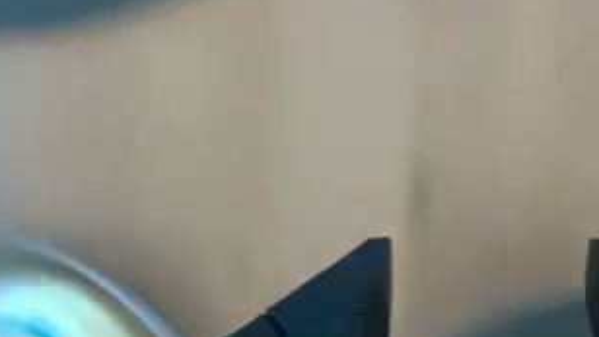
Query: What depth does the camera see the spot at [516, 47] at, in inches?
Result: 8.4 in
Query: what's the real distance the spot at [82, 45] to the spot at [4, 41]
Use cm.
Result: 3.2 cm
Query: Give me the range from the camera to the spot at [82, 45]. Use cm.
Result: 26.0 cm
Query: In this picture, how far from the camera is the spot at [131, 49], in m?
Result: 0.254 m
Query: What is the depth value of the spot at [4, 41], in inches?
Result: 10.6 in
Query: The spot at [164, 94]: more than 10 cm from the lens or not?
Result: yes
